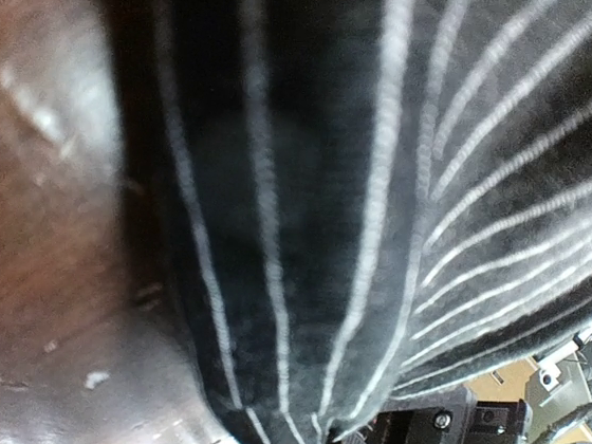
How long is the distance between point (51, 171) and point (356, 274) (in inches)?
1.33

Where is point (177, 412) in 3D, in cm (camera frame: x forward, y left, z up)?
(7.6, 3.0, -4.7)

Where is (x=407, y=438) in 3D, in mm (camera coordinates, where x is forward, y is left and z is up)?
(131, -49, -95)

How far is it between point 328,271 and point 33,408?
0.149 ft

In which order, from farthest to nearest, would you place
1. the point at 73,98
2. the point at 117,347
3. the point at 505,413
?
1. the point at 505,413
2. the point at 117,347
3. the point at 73,98

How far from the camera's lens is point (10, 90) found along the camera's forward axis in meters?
0.015

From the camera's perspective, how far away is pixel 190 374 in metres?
0.062

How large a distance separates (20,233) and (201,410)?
87 mm

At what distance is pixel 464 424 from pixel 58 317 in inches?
6.28

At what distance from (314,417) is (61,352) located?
0.051 meters

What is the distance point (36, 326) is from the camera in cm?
2.7

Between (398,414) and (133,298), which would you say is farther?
(398,414)

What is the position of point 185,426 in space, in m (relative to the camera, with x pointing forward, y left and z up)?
(0.092, 0.034, -0.062)

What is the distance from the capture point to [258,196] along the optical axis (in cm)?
3.4

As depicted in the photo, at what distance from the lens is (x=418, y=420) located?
0.134m

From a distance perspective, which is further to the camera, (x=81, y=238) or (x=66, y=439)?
(x=66, y=439)

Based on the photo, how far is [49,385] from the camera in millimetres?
35

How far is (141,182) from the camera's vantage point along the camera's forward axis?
2.6 centimetres

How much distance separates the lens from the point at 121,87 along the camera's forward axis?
0.064ft

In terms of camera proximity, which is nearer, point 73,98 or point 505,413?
point 73,98

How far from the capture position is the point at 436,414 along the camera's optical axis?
13.2cm

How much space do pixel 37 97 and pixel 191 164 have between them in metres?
0.014

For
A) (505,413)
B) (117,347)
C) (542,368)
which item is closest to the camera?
(117,347)
